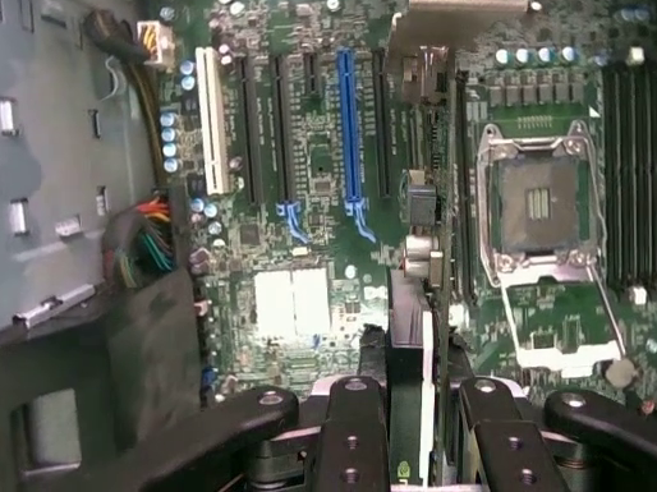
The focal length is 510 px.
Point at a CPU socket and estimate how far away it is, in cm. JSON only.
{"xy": [540, 220], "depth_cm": 31.9}
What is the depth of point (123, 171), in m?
0.28
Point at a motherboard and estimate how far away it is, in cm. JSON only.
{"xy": [304, 156], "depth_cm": 31.3}
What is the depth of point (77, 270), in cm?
22.6
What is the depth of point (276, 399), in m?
0.10
